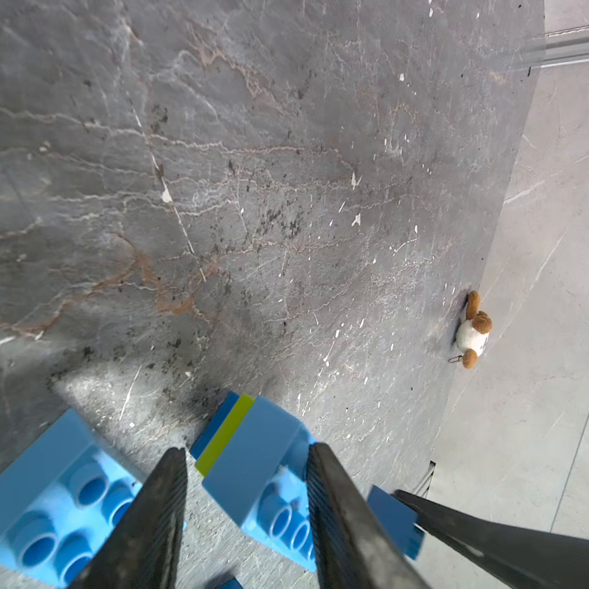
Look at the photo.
how much left or right till im lined up with the small blue brick at pixel (255, 479)
Answer: 0.3 centimeters to the right
By how much, and which way, is the blue square studded brick at pixel (49, 510) off to the side of the gripper?
a) 5.2 centimeters to the right
b) 5.2 centimeters to the left
Answer: b
in gripper frame, up/down to the small blue brick at pixel (255, 479)?
Answer: 0.9 centimeters down
Need depth of the small blue brick at pixel (255, 479) from the camera.
a) 18.3 centimeters
b) 32.9 centimeters
c) 10.2 centimeters
Answer: c
